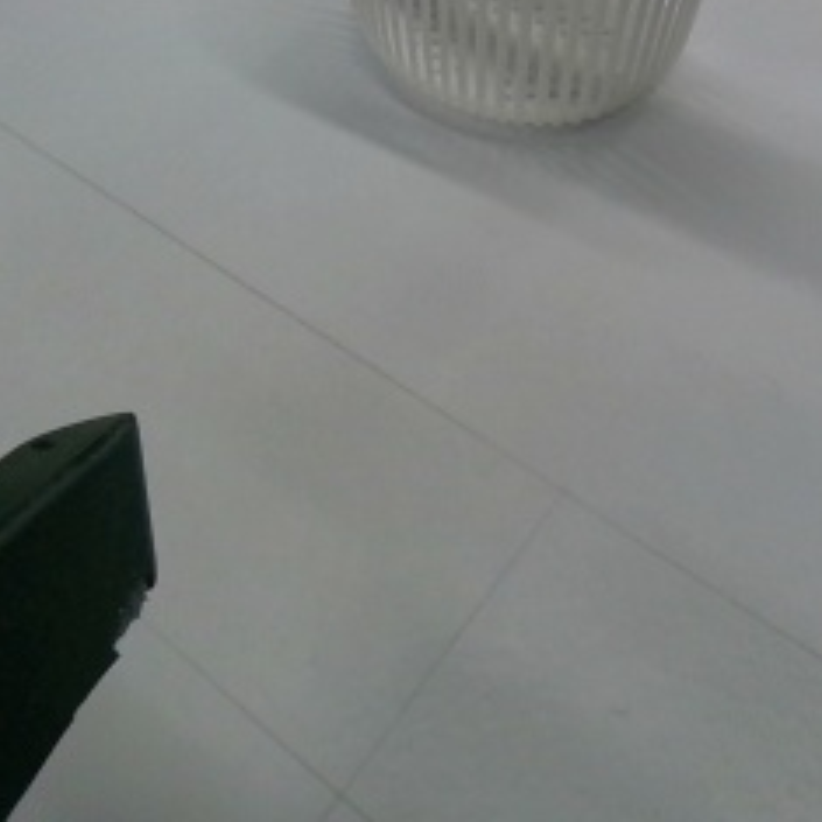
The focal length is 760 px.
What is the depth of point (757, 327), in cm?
22.8
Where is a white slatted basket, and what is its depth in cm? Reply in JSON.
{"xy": [529, 54], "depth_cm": 23.6}
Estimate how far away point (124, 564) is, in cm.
8.5
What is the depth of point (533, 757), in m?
0.176
